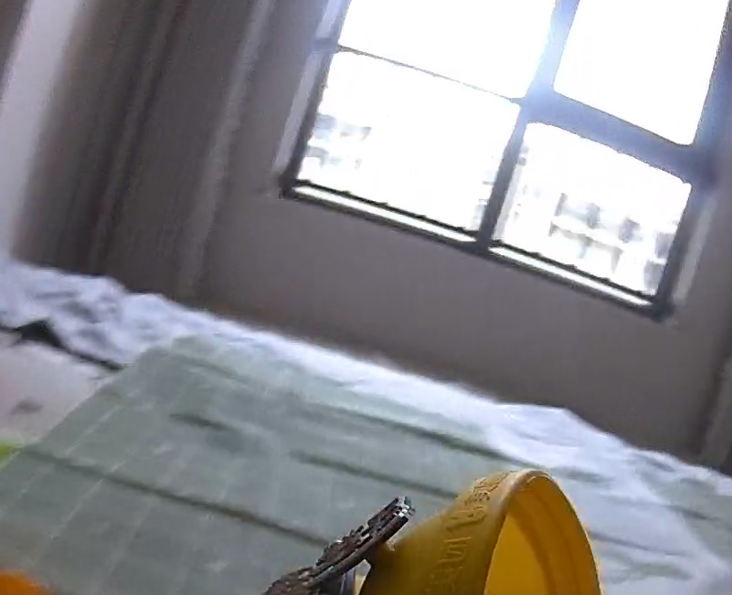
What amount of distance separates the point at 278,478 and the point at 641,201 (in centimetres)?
190.8

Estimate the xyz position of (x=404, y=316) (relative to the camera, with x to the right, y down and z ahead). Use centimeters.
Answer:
(12.0, 5.9, 215.3)

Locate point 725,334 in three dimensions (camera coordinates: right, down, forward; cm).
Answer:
(122.5, 9.0, 212.2)

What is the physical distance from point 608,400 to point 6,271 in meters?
1.824

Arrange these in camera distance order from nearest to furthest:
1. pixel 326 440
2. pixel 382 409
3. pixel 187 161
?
pixel 326 440 < pixel 382 409 < pixel 187 161

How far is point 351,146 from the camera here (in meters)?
2.181

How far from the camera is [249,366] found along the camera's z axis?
3.340ft

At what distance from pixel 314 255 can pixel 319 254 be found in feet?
0.047

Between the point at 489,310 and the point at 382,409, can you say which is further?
the point at 489,310

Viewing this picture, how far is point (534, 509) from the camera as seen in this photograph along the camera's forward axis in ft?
0.481

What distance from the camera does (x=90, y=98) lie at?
192.2cm

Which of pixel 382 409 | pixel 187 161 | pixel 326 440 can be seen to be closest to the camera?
pixel 326 440

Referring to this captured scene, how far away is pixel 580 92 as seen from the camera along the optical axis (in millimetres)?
2172

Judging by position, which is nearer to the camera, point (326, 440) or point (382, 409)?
point (326, 440)

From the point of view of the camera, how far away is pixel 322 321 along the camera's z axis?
214.3 centimetres

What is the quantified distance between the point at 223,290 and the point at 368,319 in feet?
1.528

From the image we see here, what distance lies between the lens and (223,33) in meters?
1.966

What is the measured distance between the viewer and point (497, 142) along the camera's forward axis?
218.5cm

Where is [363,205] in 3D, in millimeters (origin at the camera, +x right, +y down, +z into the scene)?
(-9, -293, 2164)

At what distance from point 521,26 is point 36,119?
1.534 m

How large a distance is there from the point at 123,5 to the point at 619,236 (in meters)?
1.738

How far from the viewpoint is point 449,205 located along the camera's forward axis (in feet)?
7.204

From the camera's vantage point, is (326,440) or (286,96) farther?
(286,96)
